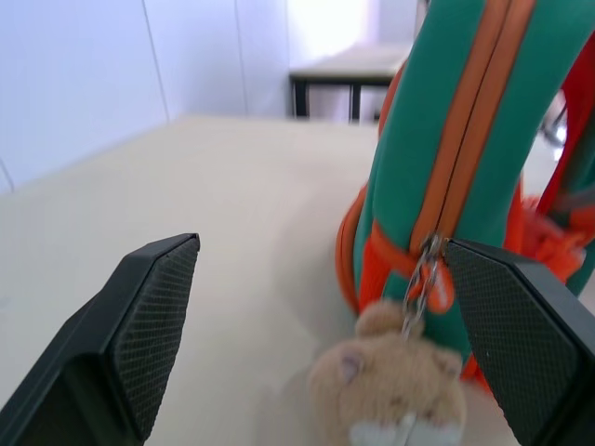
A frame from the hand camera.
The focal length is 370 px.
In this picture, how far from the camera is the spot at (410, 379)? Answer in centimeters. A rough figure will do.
It's roughly 15 cm from the lens.
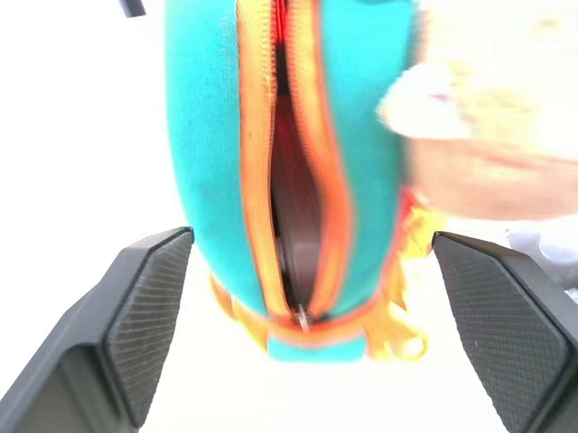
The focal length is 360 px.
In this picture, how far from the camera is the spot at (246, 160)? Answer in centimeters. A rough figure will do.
It's roughly 11 cm from the lens.
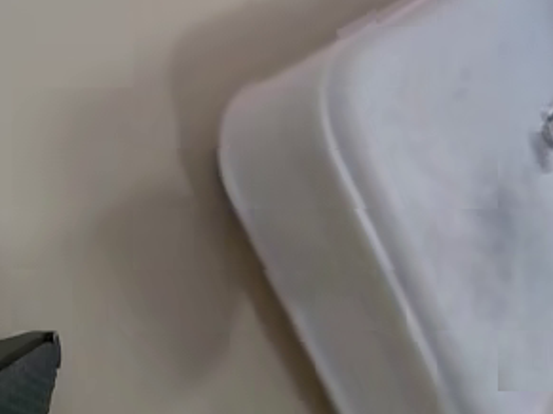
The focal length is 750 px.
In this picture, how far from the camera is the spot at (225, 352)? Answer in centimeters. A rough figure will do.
It's roughly 13 cm from the lens.
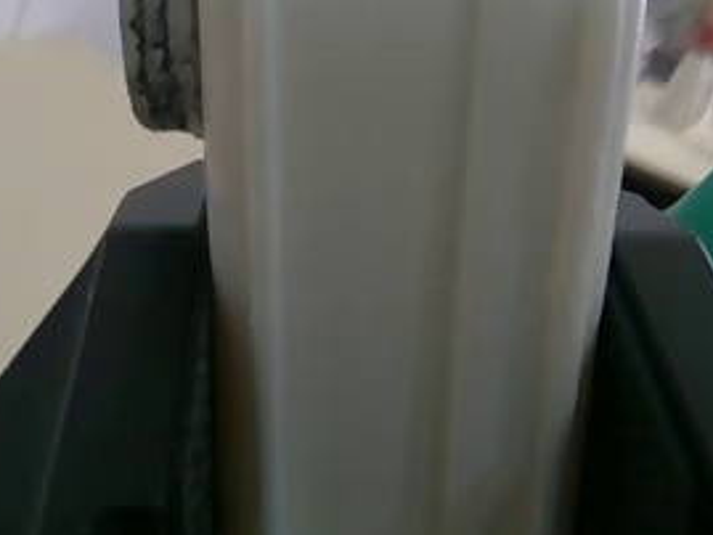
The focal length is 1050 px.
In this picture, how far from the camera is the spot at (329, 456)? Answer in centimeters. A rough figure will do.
It's roughly 7 cm from the lens.
